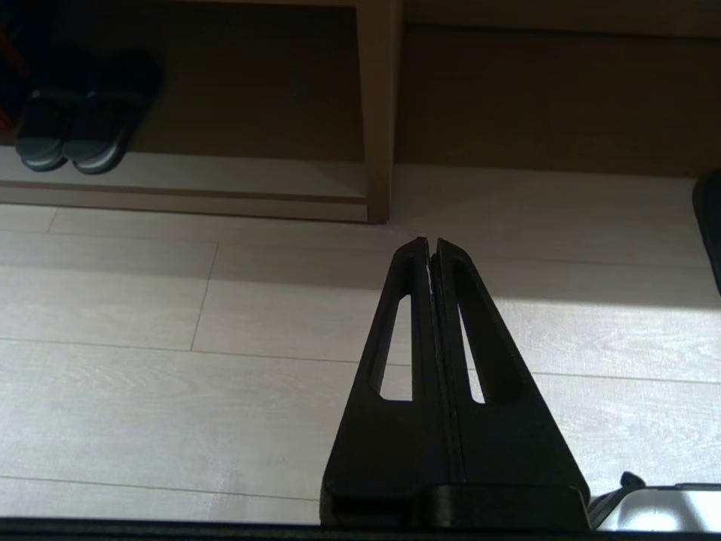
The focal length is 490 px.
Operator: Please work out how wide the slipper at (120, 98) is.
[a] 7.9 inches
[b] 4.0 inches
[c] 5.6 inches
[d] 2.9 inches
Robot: [b] 4.0 inches
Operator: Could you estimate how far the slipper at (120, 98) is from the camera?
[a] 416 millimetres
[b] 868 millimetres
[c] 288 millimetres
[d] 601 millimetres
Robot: [b] 868 millimetres
